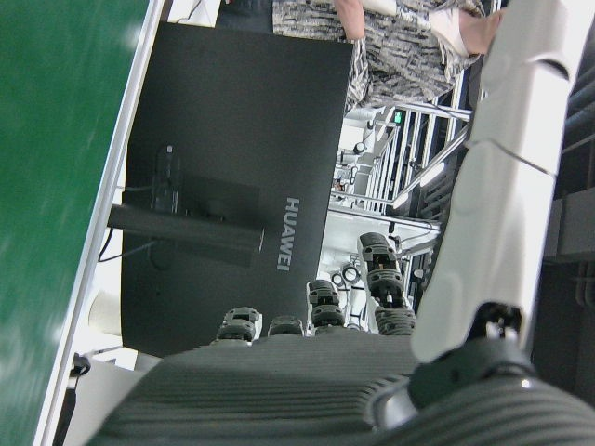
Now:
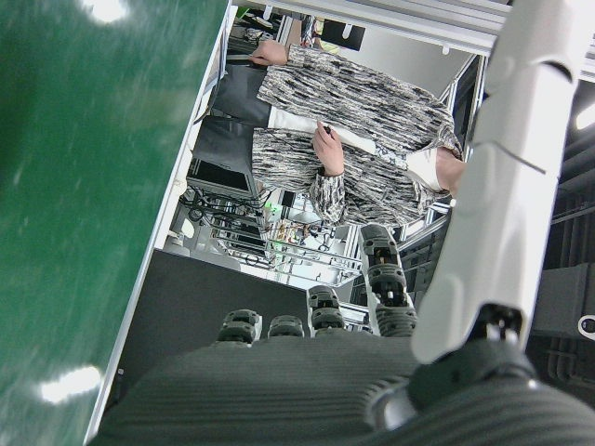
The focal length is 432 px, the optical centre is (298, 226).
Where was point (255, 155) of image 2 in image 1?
[275, 27]
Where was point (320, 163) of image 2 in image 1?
[341, 28]
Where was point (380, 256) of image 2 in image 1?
moved
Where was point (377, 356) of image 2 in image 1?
on the gripper
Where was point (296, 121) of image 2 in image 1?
out of view
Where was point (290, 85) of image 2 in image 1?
out of view
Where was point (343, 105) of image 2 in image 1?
out of view
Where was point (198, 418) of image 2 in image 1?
on the gripper
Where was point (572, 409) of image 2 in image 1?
on the gripper
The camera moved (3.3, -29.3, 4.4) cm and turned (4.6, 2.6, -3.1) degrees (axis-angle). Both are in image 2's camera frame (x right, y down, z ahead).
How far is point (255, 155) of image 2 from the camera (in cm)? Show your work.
In image 1: (275, 27)
Lens distortion: small
Without the rotation = (275, 27) rotated by (-4.6, -2.6, 3.1) degrees = (266, 66)
Disparity in y = 66 - 155 = -89 px
Pixels from centre = 66 - 226 = -160 px
Depth = (focal length * move down - pixels from centre * move ahead) / disparity = (432 * (-29.3) - (-160) * 4.4) / (-89) = (-12657.6 - (-704)) / (-89) = -11953.6 / (-89) = 134.3 cm
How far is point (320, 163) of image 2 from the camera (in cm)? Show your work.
In image 1: (341, 28)
Lens distortion: small
Without the rotation = (341, 28) rotated by (-4.6, -2.6, 3.1) degrees = (330, 71)
Disparity in y = 71 - 163 = -92 px
Pixels from centre = 71 - 226 = -155 px
Depth = (focal length * move down - pixels from centre * move ahead) / disparity = (432 * (-29.3) - (-155) * 4.4) / (-92) = (-12657.6 - (-682)) / (-92) = -11975.6 / (-92) = 130.2 cm
